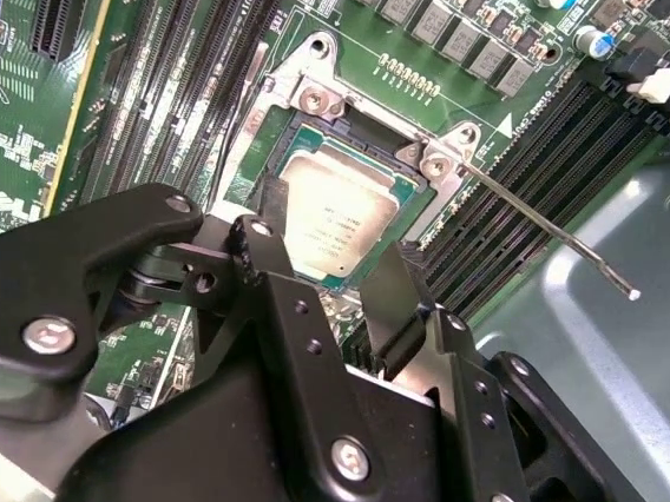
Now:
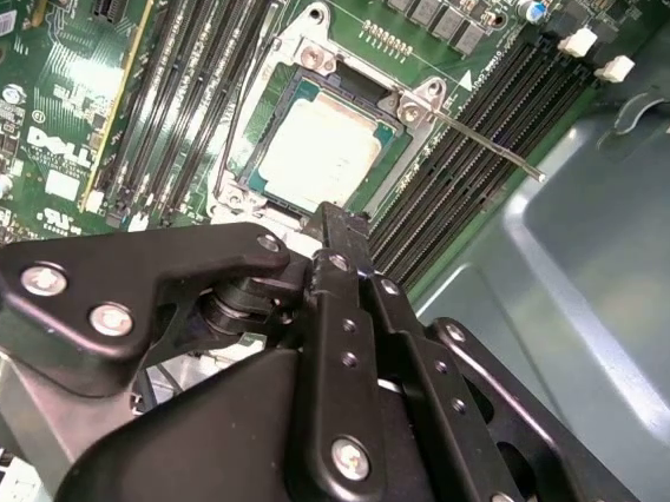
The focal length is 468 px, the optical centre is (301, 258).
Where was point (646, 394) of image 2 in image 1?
out of view
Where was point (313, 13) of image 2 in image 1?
[315, 45]
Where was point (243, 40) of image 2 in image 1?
[227, 77]
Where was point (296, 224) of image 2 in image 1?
hidden
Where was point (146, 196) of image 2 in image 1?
hidden
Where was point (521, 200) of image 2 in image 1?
[566, 261]
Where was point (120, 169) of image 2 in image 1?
hidden
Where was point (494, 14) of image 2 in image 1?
[546, 46]
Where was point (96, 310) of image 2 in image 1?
on the gripper
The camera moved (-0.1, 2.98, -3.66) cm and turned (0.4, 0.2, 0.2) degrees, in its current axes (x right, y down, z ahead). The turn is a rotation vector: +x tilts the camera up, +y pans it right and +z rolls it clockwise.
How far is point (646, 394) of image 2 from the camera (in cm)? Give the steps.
Same point in image 1: out of view, so can't triangulate
Estimated depth ≈ 13.7 cm
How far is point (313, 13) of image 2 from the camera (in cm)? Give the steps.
Same point in image 1: (315, 45)
Lens distortion: small
Corrected for the turn = (315, 45) rotated by (-0.4, -0.2, -0.2) degrees = (313, 49)
Shift in y = 49 - 13 = 36 px
Pixels from centre = 49 - 258 = -209 px
Depth = (focal length × move down - pixels from centre × move ahead) / shift = (468 × 2.98 - (-209) × (-3.66)) / 36 = (1394.64 - 764.94) / 36 = 629.7 / 36 = 17.5 cm
